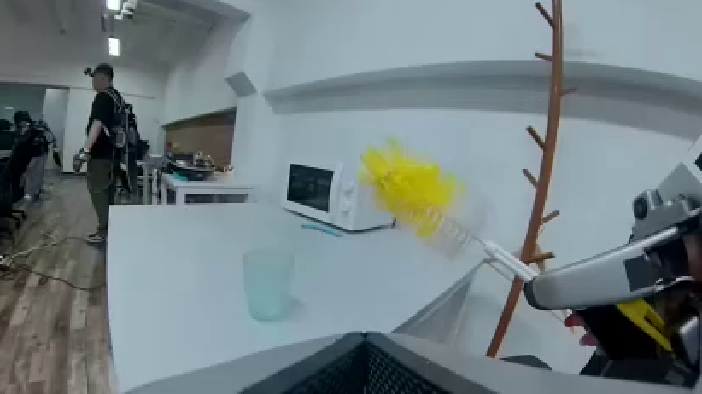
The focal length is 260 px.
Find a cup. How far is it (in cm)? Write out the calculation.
Position in the image: (270, 283)
Edge pixels: (245, 288), (293, 280)
Size in pixels = sqrt((293 - 245)^2 + (288 - 280)^2) = 49 px
Physical size ≈ 7.0 cm
Depth = focal length * physical size / size in pixels = 260 * 7.0 / 49 = 37.1 cm
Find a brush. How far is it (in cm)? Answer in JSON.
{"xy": [410, 188], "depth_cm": 20.4}
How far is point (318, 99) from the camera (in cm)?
170.0
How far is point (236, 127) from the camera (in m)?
2.17
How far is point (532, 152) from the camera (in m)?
0.90
